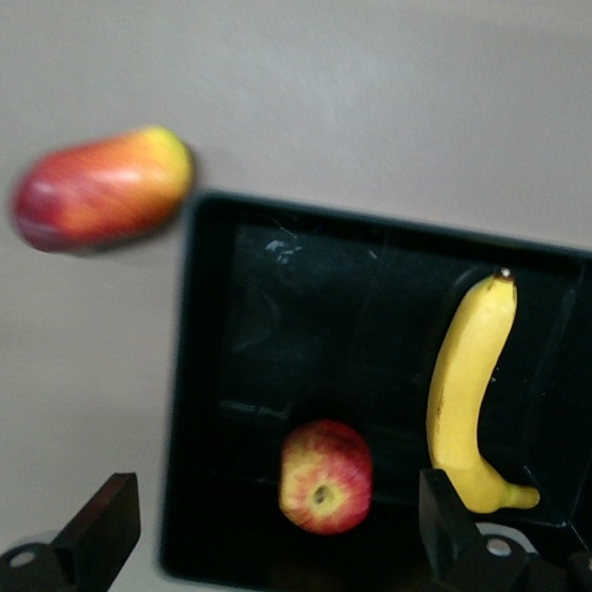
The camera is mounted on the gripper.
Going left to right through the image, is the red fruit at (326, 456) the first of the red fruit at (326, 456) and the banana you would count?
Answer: yes
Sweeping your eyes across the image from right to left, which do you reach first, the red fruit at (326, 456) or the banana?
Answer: the banana
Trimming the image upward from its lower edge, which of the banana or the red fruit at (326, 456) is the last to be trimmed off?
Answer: the banana
